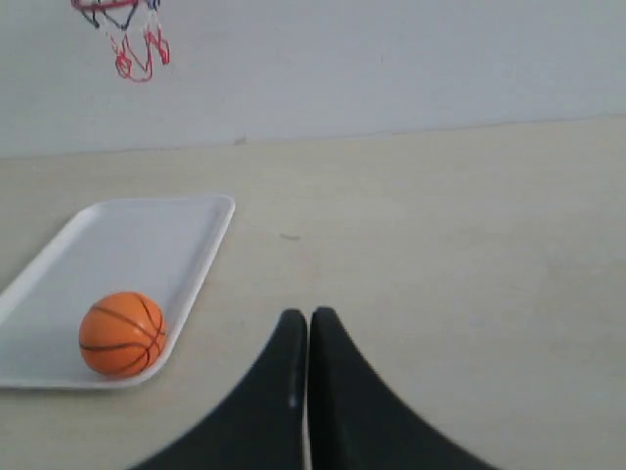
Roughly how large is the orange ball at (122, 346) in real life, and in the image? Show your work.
Real size ≈ 6.1 cm
Endpoints: (122, 292), (122, 377)
Size in the image = 377 − 292 = 85 px
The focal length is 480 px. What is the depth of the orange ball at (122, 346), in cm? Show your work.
Distance from the camera = focal length × real size ÷ size in the image = 480 × 6.1 ÷ 85 = 34.4 cm
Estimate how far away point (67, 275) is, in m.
0.493
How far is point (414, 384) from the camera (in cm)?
33.4
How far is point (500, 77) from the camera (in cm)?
61.9
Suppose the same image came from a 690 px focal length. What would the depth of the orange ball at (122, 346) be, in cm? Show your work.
Distance from the camera = focal length × real size ÷ size in the image = 690 × 6.1 ÷ 85 = 49.5 cm
